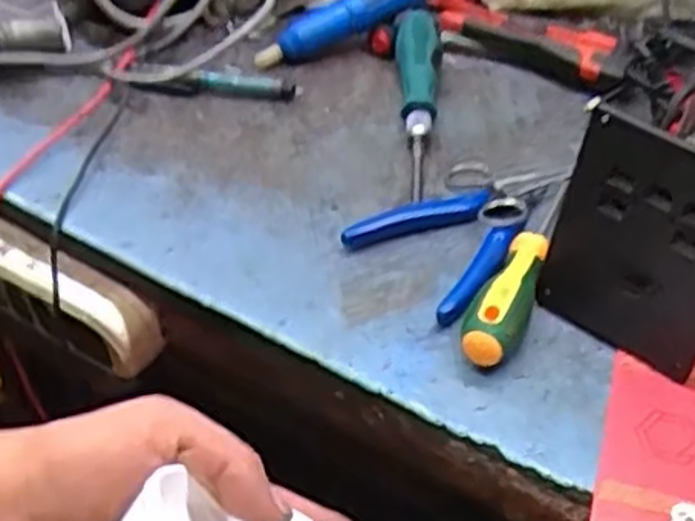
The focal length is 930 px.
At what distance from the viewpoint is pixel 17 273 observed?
54.9 cm

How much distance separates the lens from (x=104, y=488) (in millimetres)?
356

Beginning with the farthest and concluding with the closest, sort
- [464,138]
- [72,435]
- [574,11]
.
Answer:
[574,11], [464,138], [72,435]

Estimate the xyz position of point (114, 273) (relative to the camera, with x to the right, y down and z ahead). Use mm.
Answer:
(-129, 8, 534)

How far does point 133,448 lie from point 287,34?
0.377 m

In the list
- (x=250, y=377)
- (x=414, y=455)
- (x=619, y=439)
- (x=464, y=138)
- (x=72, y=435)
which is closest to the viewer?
(x=72, y=435)

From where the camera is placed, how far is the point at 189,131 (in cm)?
59.7

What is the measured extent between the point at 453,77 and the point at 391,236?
17.3cm

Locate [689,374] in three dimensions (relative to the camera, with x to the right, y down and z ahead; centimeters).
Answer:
(16.6, 5.5, 43.7)

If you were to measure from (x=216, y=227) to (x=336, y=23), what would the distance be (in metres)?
0.197

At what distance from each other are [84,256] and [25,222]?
0.174 feet

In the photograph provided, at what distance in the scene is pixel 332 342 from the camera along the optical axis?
46.7 cm

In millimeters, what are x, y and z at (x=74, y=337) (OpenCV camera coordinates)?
(-158, 45, 558)

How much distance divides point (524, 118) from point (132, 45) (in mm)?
269

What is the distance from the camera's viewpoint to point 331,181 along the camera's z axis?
0.571m

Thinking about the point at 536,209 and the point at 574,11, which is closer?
the point at 536,209

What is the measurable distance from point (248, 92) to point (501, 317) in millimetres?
264

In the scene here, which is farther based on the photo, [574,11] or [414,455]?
[574,11]

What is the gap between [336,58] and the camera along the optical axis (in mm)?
657

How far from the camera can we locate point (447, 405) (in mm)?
440

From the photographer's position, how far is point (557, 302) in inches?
18.67

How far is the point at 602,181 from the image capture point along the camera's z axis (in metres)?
0.437

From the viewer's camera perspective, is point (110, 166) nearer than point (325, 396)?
No
